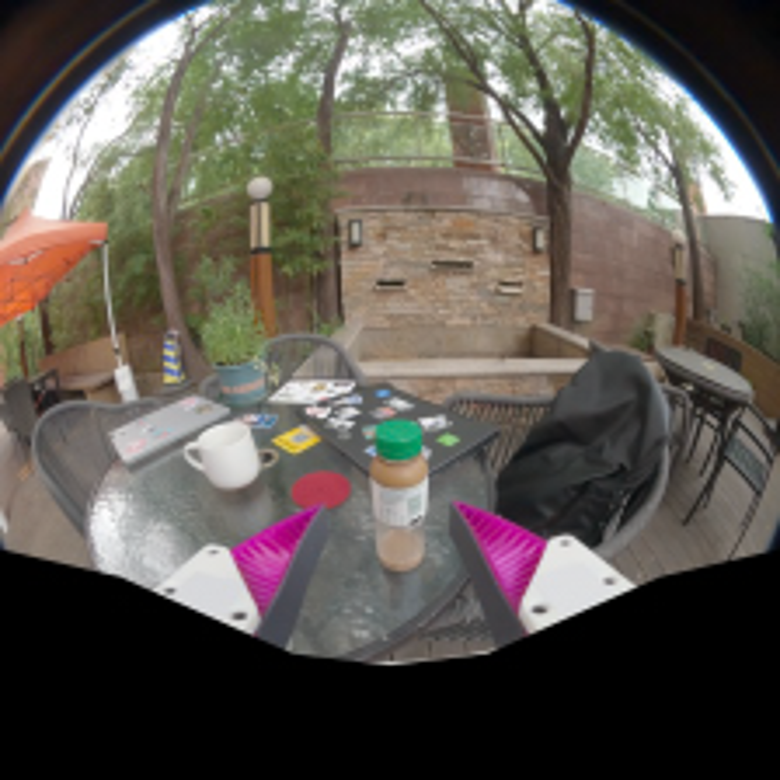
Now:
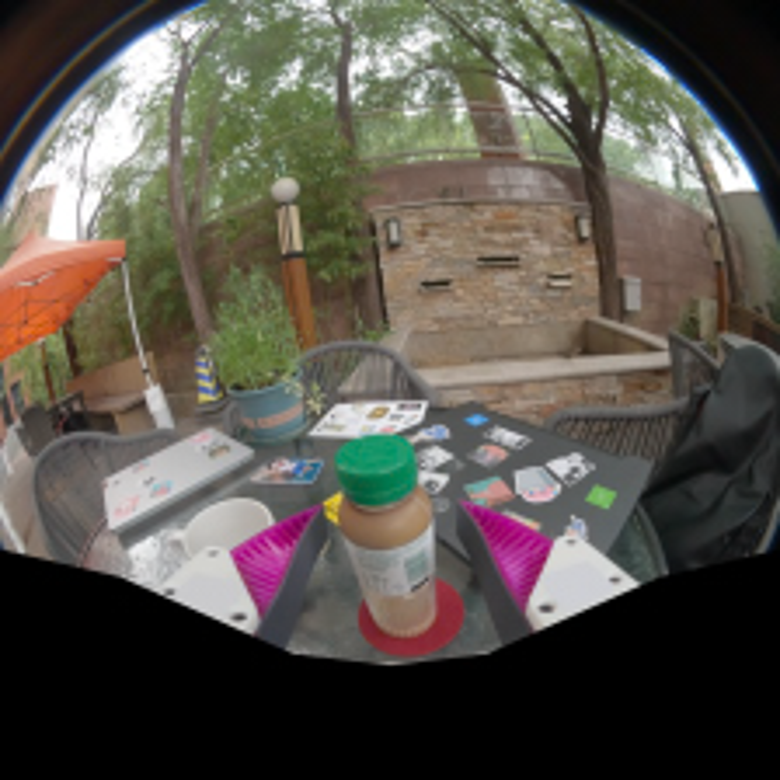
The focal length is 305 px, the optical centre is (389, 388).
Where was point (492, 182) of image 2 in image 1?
[456, 191]
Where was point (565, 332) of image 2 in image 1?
[512, 336]
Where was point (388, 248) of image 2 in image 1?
[349, 248]
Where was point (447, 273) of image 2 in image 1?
[402, 274]
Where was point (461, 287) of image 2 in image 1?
[414, 288]
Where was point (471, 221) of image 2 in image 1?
[430, 227]
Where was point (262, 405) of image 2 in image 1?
[237, 377]
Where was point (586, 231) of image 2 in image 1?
[541, 243]
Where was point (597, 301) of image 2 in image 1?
[546, 309]
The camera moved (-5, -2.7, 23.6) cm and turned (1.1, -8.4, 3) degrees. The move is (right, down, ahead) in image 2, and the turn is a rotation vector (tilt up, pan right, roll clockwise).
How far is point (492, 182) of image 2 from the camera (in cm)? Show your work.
Match in image 1: (456, 191)
Lens distortion: too large to triangulate
Depth ≈ 276.9 cm
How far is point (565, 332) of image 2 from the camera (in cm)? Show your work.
Match in image 1: (512, 336)
Lens distortion: too large to triangulate
Depth ≈ 308.1 cm
